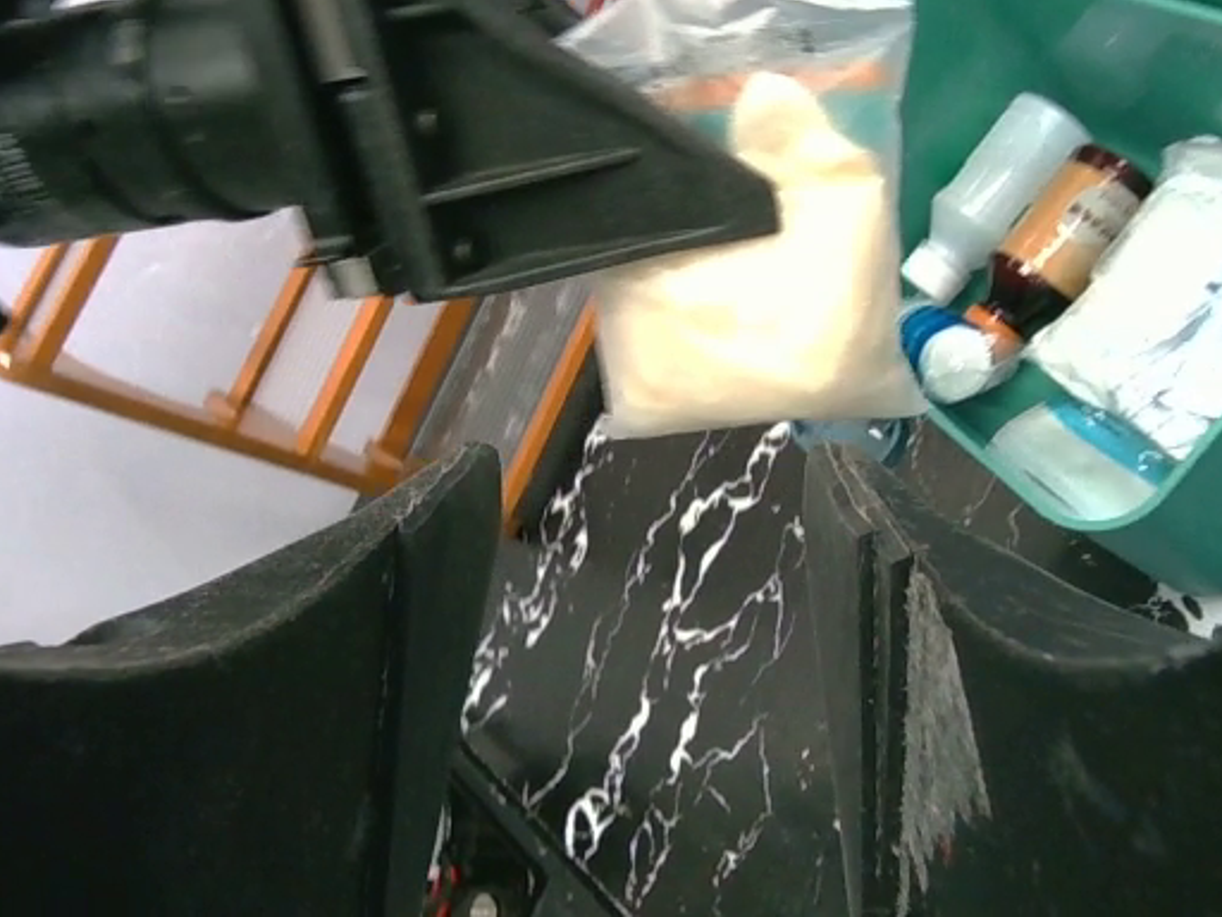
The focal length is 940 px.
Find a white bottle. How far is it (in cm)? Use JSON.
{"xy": [1037, 134], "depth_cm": 41.5}
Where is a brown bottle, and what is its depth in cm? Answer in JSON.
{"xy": [1046, 259], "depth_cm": 38.8}
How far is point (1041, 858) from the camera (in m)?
0.062
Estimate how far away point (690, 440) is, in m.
0.544
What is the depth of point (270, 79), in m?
0.192
